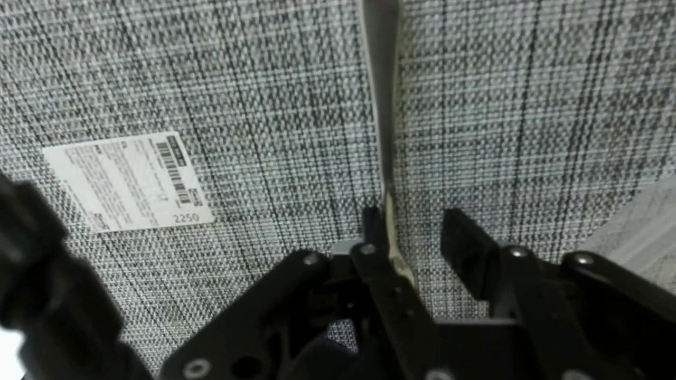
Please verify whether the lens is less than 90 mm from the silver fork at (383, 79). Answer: no
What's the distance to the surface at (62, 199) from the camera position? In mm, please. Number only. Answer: 174
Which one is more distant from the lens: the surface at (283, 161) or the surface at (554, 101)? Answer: surface at (283, 161)
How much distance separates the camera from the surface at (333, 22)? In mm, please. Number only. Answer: 126
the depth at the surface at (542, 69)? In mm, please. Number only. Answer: 129
